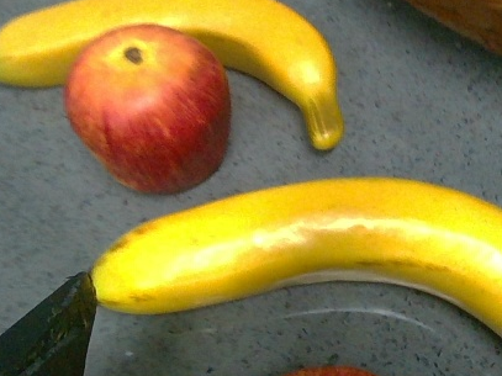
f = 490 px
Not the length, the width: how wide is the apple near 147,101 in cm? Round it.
8
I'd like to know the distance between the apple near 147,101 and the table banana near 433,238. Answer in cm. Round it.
12
